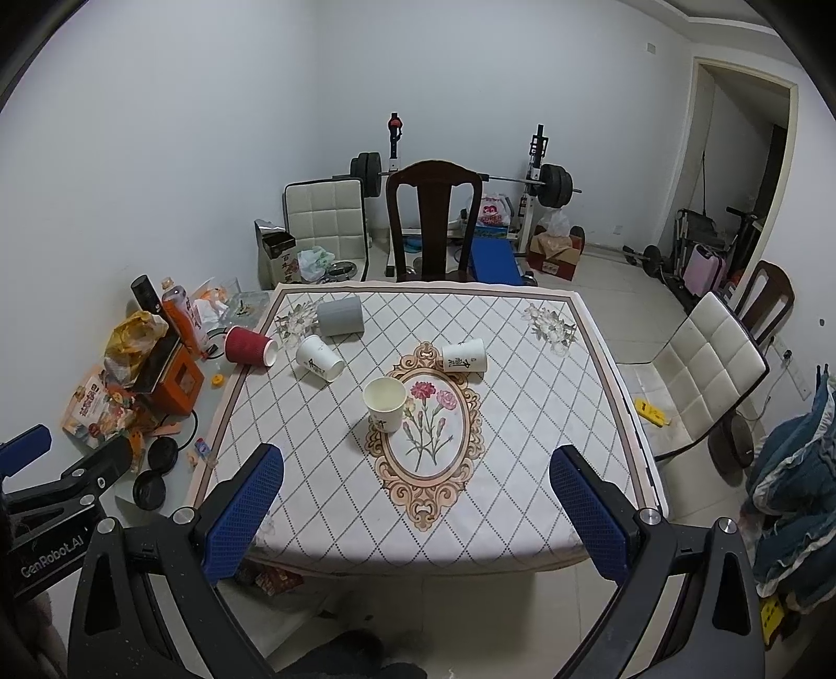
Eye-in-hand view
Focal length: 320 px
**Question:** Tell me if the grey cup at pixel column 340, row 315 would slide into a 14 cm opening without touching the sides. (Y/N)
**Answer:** Y

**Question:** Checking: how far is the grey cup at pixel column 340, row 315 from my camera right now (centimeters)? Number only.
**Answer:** 71.7

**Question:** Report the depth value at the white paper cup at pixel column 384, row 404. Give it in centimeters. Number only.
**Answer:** 54.9

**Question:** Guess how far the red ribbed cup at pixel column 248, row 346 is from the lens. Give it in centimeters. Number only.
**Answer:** 65.4

